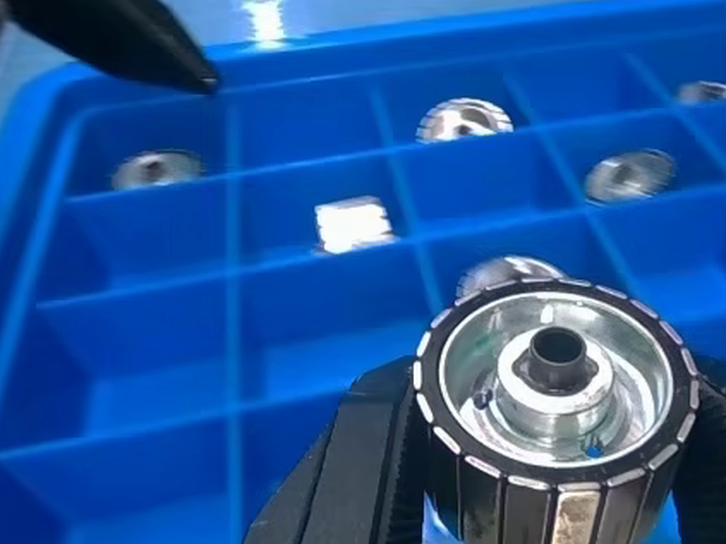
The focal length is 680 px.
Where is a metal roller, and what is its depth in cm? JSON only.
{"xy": [556, 386], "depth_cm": 8.2}
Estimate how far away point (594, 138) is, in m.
0.22
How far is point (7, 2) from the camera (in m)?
0.15
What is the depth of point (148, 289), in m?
0.17
